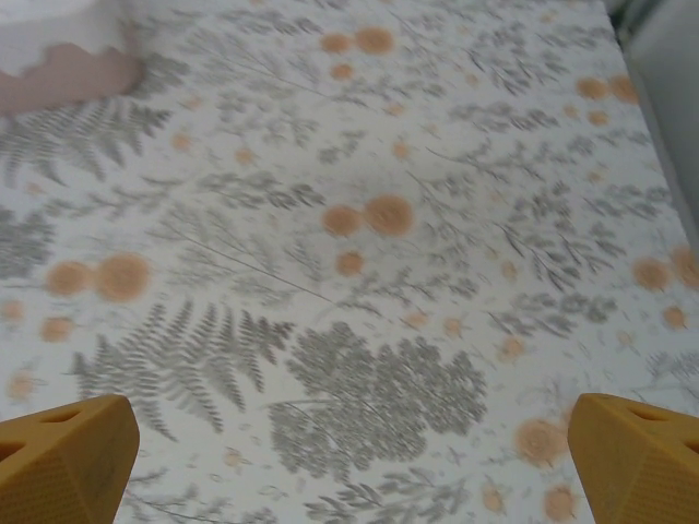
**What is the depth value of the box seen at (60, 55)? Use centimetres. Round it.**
Approximately 34 centimetres

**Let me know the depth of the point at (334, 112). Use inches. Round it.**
Approximately 16 inches

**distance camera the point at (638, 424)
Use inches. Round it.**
Approximately 3 inches

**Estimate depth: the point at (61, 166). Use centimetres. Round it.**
Approximately 36 centimetres

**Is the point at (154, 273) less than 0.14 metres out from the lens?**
Nope

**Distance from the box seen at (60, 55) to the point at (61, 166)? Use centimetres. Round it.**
Approximately 9 centimetres

